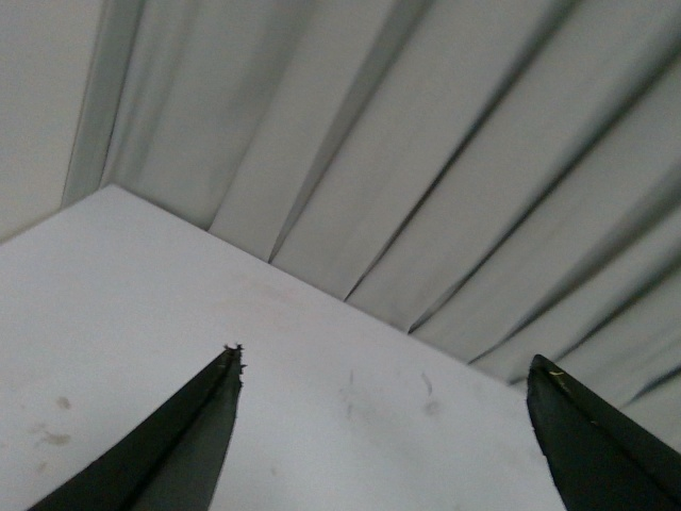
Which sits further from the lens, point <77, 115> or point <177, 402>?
point <77, 115>
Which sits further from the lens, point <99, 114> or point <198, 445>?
point <99, 114>
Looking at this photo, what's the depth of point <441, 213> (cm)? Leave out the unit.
52.7
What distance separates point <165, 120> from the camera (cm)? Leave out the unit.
50.2
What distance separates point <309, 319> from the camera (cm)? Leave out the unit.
57.6
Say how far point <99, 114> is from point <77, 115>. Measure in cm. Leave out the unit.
3.2
